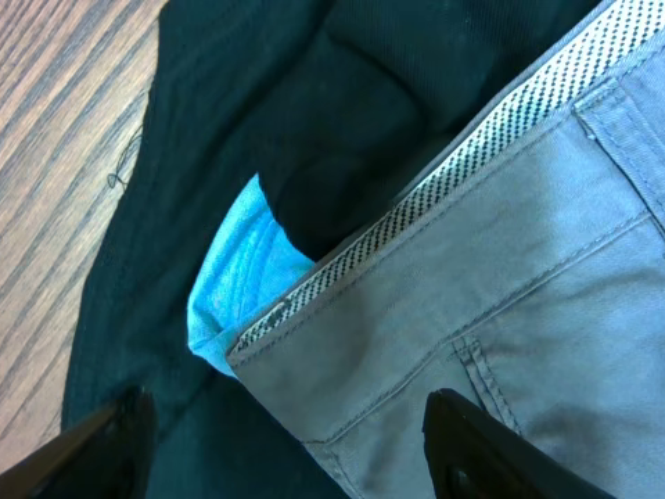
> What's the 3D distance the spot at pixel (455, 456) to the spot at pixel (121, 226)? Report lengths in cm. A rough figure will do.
12
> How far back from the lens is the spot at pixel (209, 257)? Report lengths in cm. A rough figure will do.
14
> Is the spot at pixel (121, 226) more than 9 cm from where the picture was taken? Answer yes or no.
yes
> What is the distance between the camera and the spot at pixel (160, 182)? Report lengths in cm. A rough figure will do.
15
